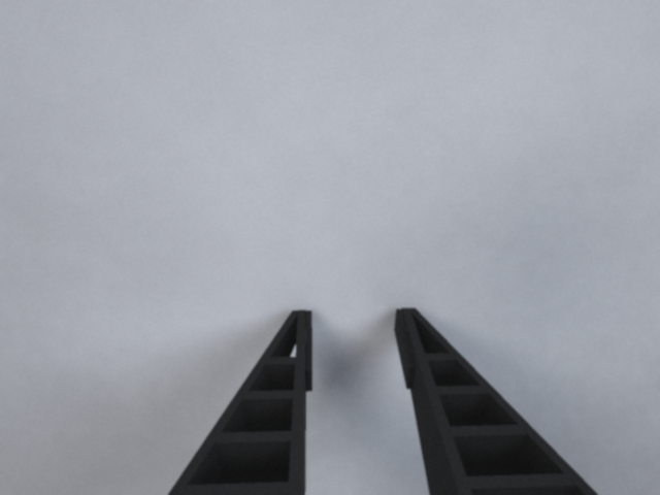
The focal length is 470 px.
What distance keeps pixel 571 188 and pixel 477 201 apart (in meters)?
0.022

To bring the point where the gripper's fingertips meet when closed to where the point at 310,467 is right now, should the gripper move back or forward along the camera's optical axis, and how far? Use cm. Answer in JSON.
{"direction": "forward", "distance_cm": 4.5}

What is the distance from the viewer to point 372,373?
14.8 centimetres

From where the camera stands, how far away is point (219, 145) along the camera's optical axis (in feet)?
0.349

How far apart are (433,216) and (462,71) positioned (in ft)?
0.113

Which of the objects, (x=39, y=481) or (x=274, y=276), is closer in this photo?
(x=274, y=276)

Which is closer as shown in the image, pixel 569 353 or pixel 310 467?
pixel 569 353

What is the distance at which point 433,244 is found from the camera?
121 mm

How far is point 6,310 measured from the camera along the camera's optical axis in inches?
5.35

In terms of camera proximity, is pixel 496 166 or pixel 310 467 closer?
pixel 496 166

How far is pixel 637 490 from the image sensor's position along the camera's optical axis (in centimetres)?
18.3

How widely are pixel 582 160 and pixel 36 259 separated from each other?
0.140 meters

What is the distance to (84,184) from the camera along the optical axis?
0.112 meters

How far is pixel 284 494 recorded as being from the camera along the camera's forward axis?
0.080 metres

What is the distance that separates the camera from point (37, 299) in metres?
0.133

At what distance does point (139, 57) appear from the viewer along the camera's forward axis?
0.096 m

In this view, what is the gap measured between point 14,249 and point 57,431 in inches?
3.19

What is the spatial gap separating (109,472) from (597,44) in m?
0.210

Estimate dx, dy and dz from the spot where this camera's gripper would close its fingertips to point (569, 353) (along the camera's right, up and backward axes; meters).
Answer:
(0.066, -0.011, -0.008)

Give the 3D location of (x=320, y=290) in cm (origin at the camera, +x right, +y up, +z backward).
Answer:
(-0.3, -1.2, -13.0)

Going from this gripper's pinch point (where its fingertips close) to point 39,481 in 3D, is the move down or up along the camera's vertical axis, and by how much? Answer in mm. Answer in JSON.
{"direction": "down", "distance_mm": 73}

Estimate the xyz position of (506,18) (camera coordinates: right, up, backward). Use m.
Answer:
(0.034, 0.045, -0.091)

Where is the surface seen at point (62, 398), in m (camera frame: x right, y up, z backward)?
(-0.091, -0.051, -0.158)

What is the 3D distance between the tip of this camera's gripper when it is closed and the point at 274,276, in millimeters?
26

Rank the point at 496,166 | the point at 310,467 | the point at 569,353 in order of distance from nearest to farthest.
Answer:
the point at 496,166 < the point at 569,353 < the point at 310,467

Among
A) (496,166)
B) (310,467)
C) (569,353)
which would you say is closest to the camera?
(496,166)

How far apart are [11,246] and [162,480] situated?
11.3 cm
